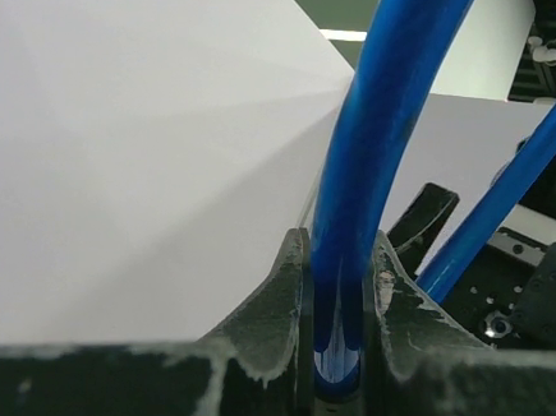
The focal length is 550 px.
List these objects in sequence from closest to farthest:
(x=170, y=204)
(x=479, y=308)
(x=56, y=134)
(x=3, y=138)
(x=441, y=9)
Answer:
(x=441, y=9) → (x=479, y=308) → (x=3, y=138) → (x=56, y=134) → (x=170, y=204)

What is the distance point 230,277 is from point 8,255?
1.370ft

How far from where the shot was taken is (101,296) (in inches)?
35.23

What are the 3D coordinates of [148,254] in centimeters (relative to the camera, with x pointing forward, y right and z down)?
(94.1, -20.6, 7.4)

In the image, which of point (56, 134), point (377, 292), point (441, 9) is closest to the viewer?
point (441, 9)

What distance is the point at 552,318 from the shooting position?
9.87 inches

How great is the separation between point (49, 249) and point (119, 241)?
10.8 centimetres

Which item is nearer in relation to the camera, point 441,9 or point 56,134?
point 441,9

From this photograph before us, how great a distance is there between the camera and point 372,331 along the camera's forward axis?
0.275 feet

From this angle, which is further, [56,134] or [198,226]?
[198,226]

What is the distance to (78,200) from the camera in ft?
2.716

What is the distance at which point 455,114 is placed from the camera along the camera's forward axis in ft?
3.599

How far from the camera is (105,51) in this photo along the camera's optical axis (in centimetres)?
80.3

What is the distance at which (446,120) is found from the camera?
110.2 centimetres

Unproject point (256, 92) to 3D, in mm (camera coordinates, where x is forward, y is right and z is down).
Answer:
(1034, -38, -217)

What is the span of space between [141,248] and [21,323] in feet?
0.647

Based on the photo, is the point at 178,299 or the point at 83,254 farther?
the point at 178,299

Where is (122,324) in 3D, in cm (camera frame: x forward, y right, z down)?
(93.3, -24.4, 18.5)

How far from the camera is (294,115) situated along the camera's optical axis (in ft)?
3.710

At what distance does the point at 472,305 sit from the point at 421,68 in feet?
0.741

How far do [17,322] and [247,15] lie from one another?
1.974 feet

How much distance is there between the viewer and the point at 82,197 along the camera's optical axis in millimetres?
831

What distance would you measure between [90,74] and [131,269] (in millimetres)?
313
